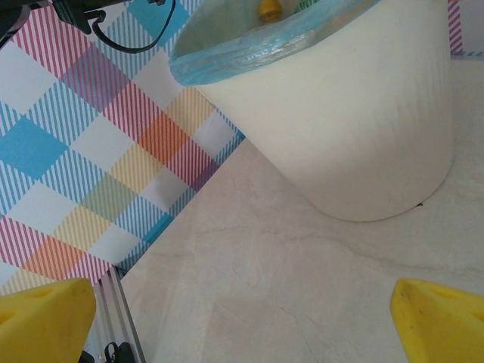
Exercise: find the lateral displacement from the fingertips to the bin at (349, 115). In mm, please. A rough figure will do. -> 89 millimeters to the right, approximately.
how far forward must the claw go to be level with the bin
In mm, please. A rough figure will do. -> 177 millimeters along the approach axis.
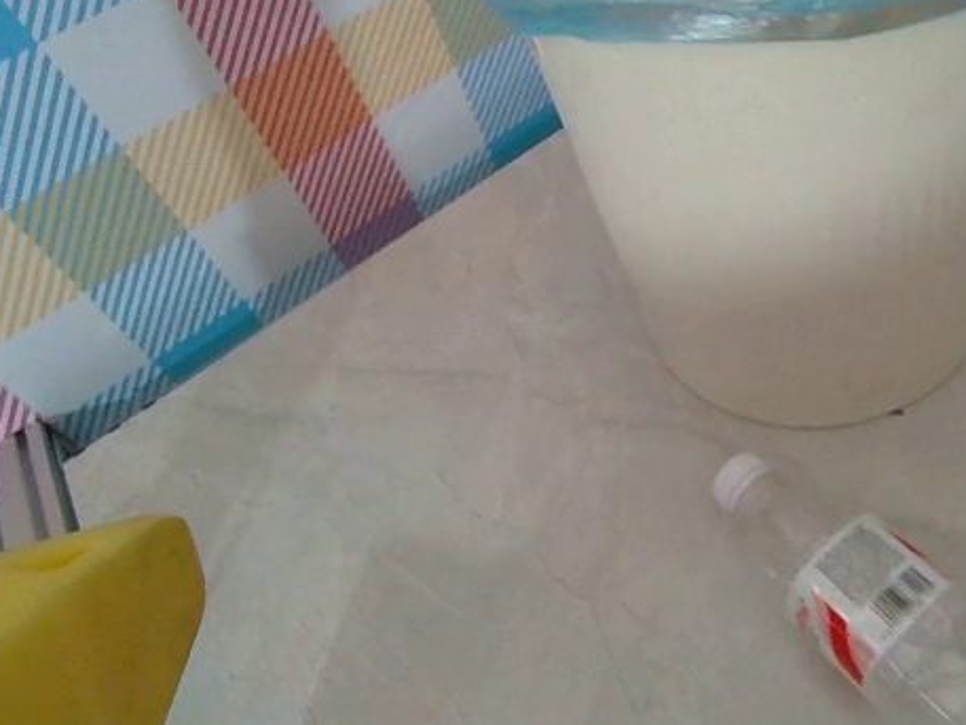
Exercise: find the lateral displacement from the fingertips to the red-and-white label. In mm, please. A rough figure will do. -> 112 millimeters to the right, approximately.
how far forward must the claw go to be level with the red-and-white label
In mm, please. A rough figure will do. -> 194 millimeters along the approach axis.
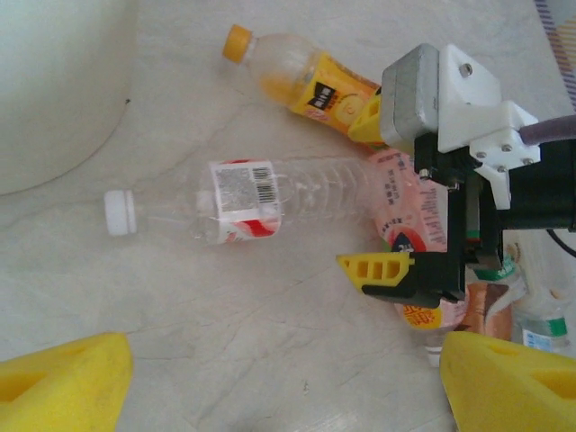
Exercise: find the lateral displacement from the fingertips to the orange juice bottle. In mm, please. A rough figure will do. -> 13 millimeters to the right, approximately.
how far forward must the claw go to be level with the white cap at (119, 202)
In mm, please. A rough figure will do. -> 152 millimeters along the approach axis.
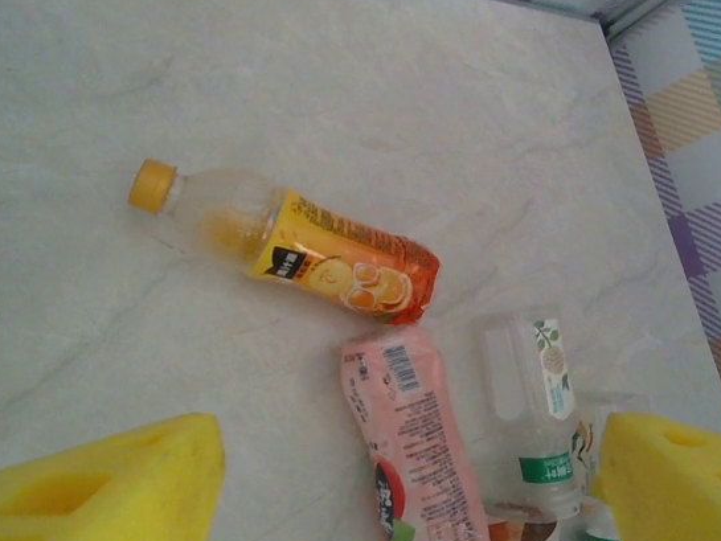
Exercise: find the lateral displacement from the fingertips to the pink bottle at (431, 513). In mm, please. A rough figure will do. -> 14 millimeters to the right, approximately.
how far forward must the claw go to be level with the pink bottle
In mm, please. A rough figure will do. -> 142 millimeters along the approach axis.
